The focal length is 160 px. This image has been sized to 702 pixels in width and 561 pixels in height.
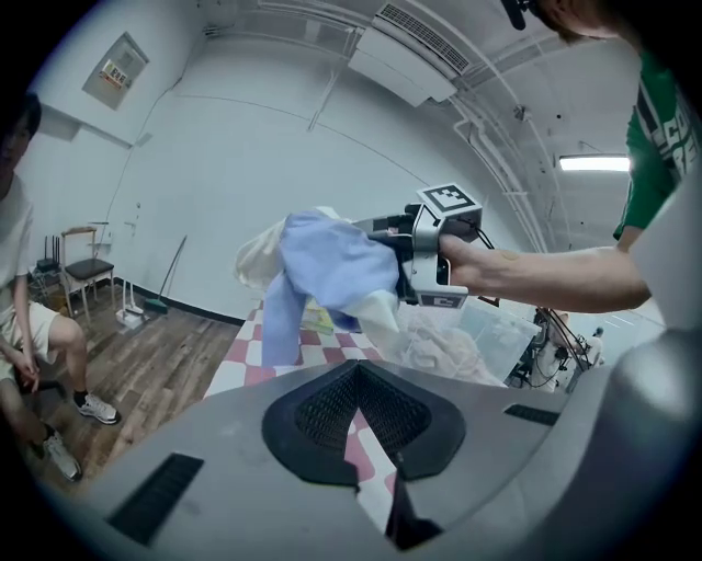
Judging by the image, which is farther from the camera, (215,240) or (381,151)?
(381,151)

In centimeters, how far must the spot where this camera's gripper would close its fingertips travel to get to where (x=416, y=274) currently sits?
10.6

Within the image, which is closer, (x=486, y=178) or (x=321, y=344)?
(x=321, y=344)

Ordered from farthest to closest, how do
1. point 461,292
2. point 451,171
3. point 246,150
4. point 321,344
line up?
1. point 451,171
2. point 246,150
3. point 321,344
4. point 461,292

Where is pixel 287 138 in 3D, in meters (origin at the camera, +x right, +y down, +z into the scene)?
(-0.602, -1.279, 1.173)

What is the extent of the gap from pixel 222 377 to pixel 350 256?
1.079 ft

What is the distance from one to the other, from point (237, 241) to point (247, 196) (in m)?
0.41

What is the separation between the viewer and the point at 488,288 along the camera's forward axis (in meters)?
0.17

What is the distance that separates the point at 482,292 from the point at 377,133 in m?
2.00

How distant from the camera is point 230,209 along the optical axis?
1.19 meters

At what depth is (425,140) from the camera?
158.1 centimetres

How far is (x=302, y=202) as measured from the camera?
137.6cm

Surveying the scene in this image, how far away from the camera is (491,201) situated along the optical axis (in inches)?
86.48

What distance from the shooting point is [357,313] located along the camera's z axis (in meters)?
0.15

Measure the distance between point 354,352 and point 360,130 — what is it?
6.363ft

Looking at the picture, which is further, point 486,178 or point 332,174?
point 486,178

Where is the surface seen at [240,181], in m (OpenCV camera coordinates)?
(-0.986, -0.854, 1.149)

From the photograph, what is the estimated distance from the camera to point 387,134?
1437 mm

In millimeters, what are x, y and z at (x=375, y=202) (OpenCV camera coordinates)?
(216, -794, 1600)

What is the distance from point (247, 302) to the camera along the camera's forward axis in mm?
1447

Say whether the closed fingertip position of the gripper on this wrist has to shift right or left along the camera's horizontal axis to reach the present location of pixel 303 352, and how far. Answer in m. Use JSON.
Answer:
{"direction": "left", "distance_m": 0.146}

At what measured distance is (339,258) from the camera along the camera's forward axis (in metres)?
0.16

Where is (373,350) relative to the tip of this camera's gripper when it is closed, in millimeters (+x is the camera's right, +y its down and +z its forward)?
(59, 196, 445)

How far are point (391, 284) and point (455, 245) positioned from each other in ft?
0.30

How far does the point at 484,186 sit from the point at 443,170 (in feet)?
3.27

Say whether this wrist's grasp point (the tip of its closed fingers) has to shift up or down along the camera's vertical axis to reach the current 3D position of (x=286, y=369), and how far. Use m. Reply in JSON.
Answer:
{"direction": "down", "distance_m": 0.150}

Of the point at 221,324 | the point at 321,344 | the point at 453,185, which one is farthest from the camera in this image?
the point at 221,324
